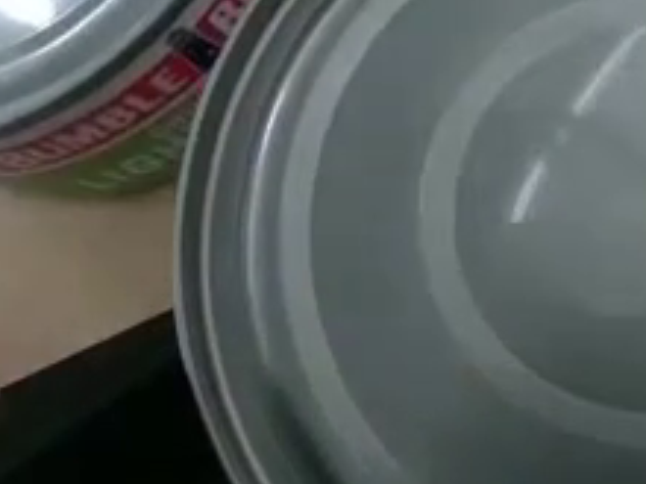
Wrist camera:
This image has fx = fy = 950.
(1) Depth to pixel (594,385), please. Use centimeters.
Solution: 7.0
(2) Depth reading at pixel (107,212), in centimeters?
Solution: 14.4
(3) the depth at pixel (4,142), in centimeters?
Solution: 11.0
